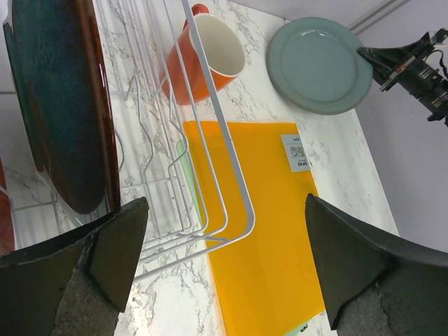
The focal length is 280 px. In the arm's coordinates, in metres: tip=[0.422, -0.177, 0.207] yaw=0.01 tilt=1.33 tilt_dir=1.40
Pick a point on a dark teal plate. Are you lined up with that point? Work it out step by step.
Dark teal plate: at (59, 105)
Where the gripper would land if it went straight down: (123, 241)
Offset right in the picture ≈ -0.085 m
Offset up in the picture ≈ 0.035 m
Picture right, in the arm's axes = (cos(yaw), sin(yaw)) = (cos(0.01), sin(0.01)) = (1.000, 0.010)
Picture up, in the arm's axes = (-sin(yaw), cos(yaw)) = (-0.010, 1.000)
Move = offset right × picture right + offset up × picture up = -0.085 × (1.000, 0.010) + 0.035 × (-0.010, 1.000) = (-0.085, 0.034) m
Goal = tip + move = (0.422, -0.177) + (-0.085, 0.034) = (0.337, -0.143) m
Length of the move = √((-0.085)² + 0.034²) = 0.092 m
Lined up (within 0.02 m)? 0.092 ≥ 0.02, so no
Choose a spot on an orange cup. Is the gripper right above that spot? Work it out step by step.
Orange cup: at (224, 50)
Where the gripper would land if it went straight down: (123, 241)
Offset right in the picture ≈ 0.070 m
Offset up in the picture ≈ 0.234 m
Picture right, in the arm's axes = (cos(yaw), sin(yaw)) = (cos(0.01), sin(0.01)) = (1.000, 0.010)
Picture up, in the arm's axes = (-sin(yaw), cos(yaw)) = (-0.010, 1.000)
Move = offset right × picture right + offset up × picture up = 0.070 × (1.000, 0.010) + 0.234 × (-0.010, 1.000) = (0.068, 0.235) m
Goal = tip + move = (0.422, -0.177) + (0.068, 0.235) = (0.490, 0.058) m
Length of the move = √(0.068² + 0.235²) = 0.245 m
Lined up (within 0.02 m)? 0.245 ≥ 0.02, so no
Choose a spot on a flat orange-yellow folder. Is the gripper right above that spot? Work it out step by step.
Flat orange-yellow folder: at (260, 231)
Where the gripper would land if it went straight down: (123, 241)
Offset right in the picture ≈ 0.191 m
Offset up in the picture ≈ 0.027 m
Picture right, in the arm's axes = (cos(yaw), sin(yaw)) = (cos(0.01), sin(0.01)) = (1.000, 0.010)
Picture up, in the arm's axes = (-sin(yaw), cos(yaw)) = (-0.010, 1.000)
Move = offset right × picture right + offset up × picture up = 0.191 × (1.000, 0.010) + 0.027 × (-0.010, 1.000) = (0.191, 0.029) m
Goal = tip + move = (0.422, -0.177) + (0.191, 0.029) = (0.613, -0.148) m
Length of the move = √(0.191² + 0.029²) = 0.193 m
Lined up (within 0.02 m)? 0.193 ≥ 0.02, so no
